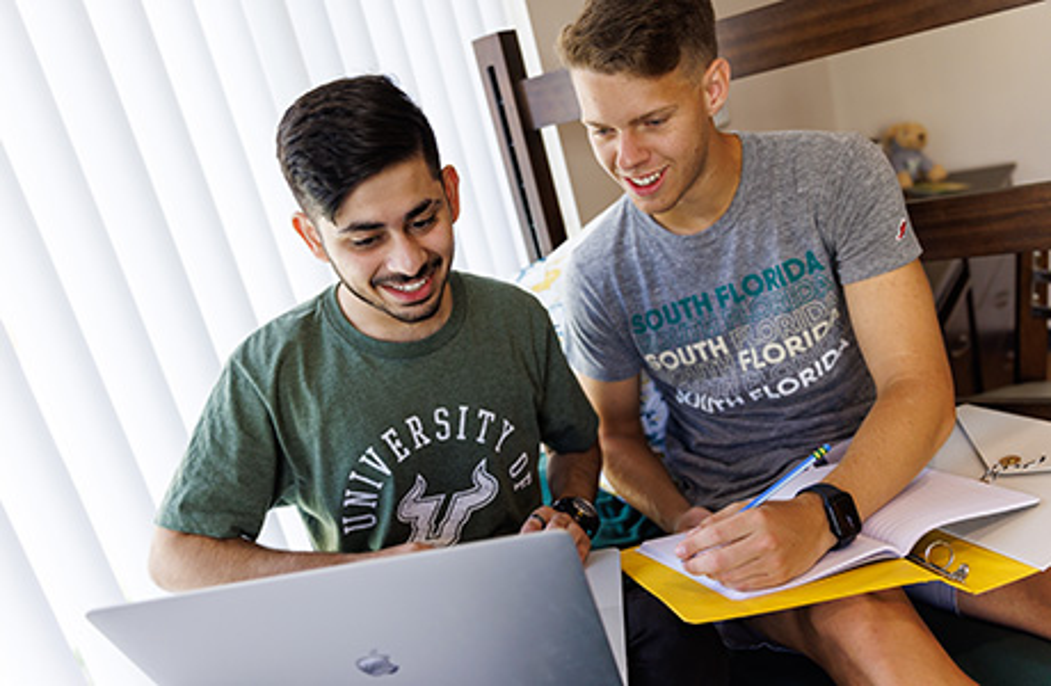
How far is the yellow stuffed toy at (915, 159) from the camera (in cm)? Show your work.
Edge pixels: (897, 122), (926, 183)
Actual size ≈ 19.9 cm
Size in the image = sqrt((926 - 897)^2 + (183 - 122)^2) = 68 px
Focal length ≈ 960 px
Depth = focal length * actual size / size in the image = 960 * 19.9 / 68 = 280.9 cm
